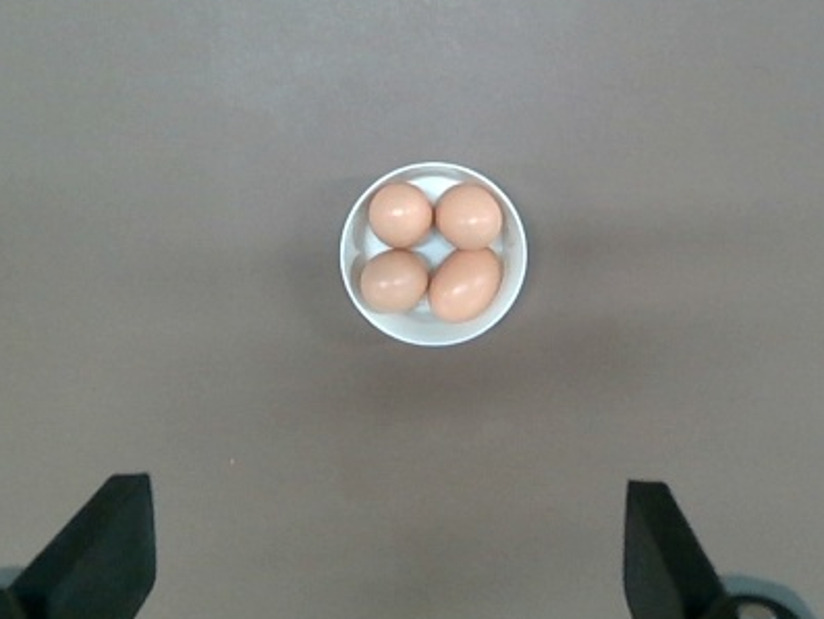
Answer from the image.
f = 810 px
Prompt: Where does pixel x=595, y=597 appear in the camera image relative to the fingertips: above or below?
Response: below

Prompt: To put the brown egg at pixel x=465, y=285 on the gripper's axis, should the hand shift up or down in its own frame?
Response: down

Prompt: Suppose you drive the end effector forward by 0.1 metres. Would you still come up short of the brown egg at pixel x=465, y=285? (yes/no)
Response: yes

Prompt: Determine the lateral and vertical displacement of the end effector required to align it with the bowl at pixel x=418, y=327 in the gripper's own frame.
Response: left by 0.6 centimetres and down by 6.2 centimetres

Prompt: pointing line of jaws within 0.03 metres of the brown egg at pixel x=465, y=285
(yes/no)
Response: no

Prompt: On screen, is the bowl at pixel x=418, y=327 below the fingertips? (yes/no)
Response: no

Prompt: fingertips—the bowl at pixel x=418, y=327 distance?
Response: approx. 36.4 centimetres

